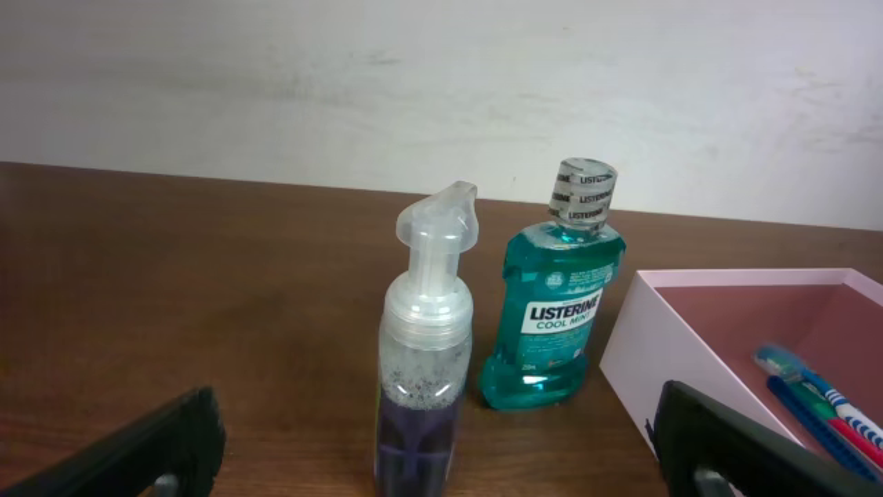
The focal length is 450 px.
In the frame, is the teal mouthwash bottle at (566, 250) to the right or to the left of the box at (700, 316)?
Left.
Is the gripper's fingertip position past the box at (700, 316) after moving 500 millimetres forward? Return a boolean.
True
